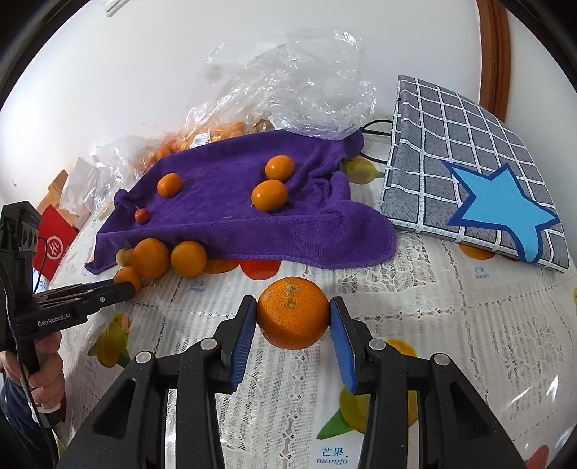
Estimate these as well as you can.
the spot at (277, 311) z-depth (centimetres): 10.7
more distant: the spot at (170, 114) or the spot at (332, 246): spot at (170, 114)
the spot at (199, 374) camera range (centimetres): 6.0
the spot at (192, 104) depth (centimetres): 40.4
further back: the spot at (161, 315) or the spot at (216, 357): spot at (161, 315)
